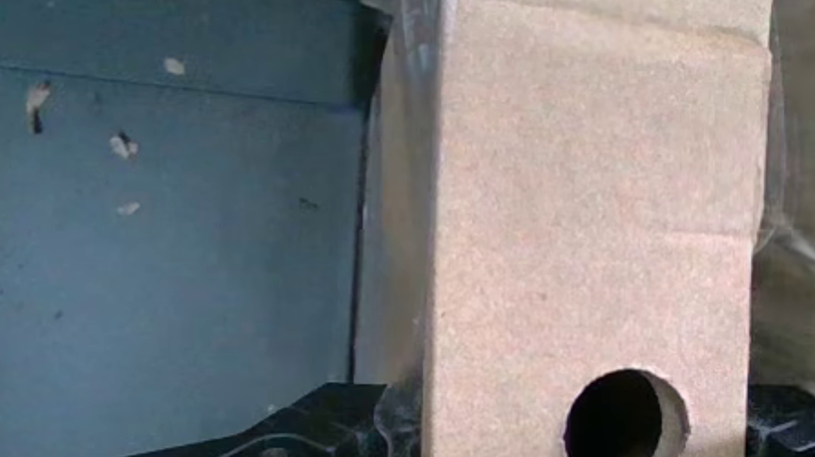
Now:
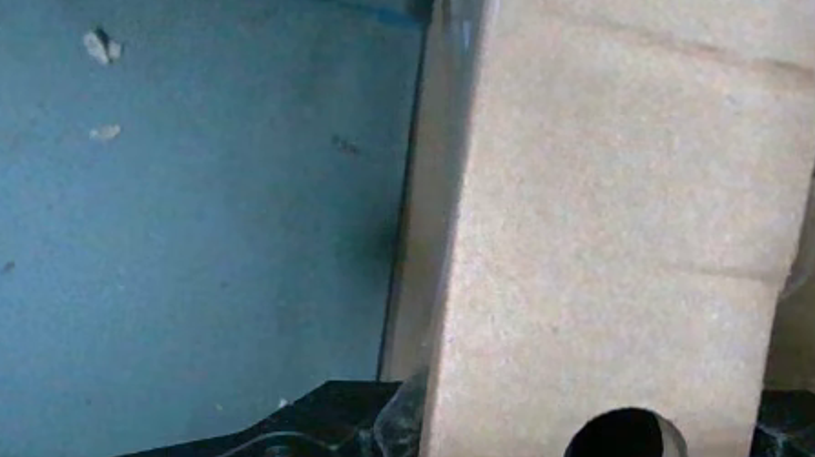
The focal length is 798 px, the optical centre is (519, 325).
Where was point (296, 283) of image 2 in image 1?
[278, 313]
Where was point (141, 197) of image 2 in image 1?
[157, 255]
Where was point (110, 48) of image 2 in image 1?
[130, 146]
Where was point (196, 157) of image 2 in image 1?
[196, 222]
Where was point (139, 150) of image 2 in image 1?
[154, 220]
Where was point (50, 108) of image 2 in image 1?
[87, 193]
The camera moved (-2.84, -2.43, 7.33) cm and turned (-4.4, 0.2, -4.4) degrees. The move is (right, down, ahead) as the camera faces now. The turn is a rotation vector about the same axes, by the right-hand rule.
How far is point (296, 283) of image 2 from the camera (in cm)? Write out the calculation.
Same point in image 1: (278, 313)
Lens distortion: small
With the camera's turn undone = (278, 313) rotated by (4.4, -0.2, 4.4) degrees = (278, 233)
Shift in y = 233 - 283 = -50 px
Pixels from centre = 233 - 325 = -92 px
Depth = (focal length * move down - pixels from centre * move ahead) / shift = (798 * (-2.43) - (-92) * 7.33) / (-50) = (-1939.14 - (-674.36)) / (-50) = -1264.78 / (-50) = 25.3 cm
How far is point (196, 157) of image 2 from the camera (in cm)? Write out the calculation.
Same point in image 1: (196, 222)
Lens distortion: small
With the camera's turn undone = (196, 222) rotated by (4.4, -0.2, 4.4) degrees = (200, 134)
Shift in y = 134 - 157 = -23 px
Pixels from centre = 134 - 325 = -191 px
Depth = (focal length * move down - pixels from centre * move ahead) / shift = (798 * (-2.43) - (-191) * 7.33) / (-23) = (-1939.14 - (-1400.03)) / (-23) = -539.11 / (-23) = 23.4 cm
